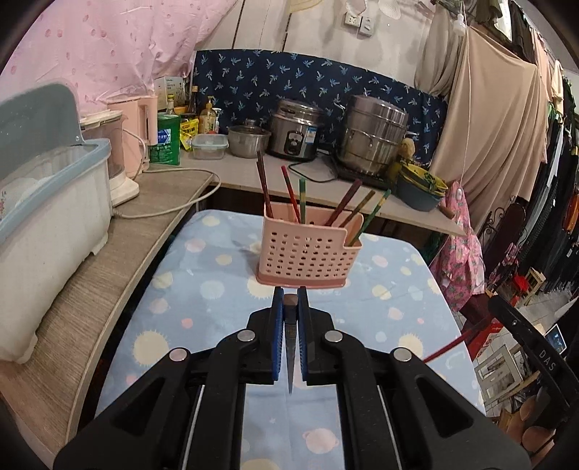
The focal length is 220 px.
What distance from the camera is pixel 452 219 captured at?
2.877 feet

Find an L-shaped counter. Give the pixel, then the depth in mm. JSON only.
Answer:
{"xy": [109, 268], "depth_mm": 283}

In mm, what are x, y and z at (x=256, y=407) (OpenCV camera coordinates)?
(-47, 236, 232)

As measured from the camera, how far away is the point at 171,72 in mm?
764

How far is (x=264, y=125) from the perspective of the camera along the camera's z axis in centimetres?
112.0

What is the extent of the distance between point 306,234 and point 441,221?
0.80m

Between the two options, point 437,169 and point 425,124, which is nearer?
point 425,124

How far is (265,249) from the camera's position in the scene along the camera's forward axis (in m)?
0.38

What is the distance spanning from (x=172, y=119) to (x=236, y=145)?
311mm

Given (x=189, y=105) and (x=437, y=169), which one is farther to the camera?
(x=437, y=169)

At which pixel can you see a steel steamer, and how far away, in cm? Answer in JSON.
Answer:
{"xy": [373, 134], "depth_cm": 76.6}

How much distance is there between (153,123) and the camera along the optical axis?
0.49 metres

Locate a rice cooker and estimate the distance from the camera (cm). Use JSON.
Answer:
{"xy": [295, 132], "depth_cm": 85.6}

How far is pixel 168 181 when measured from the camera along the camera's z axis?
21.66 inches

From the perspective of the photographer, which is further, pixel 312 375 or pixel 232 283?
pixel 232 283

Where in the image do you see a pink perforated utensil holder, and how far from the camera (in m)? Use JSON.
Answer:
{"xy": [308, 250], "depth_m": 0.378}

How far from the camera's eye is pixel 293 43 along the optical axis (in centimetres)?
89.1

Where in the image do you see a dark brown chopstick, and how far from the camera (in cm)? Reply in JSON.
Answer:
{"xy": [290, 325], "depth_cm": 11.2}

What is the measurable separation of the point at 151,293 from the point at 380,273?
501mm

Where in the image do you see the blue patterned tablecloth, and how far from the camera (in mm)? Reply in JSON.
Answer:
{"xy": [203, 289], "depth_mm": 377}

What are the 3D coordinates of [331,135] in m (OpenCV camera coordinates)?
(0.229, -0.550, 1.137)

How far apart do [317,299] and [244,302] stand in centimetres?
13.6

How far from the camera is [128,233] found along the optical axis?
0.36 metres
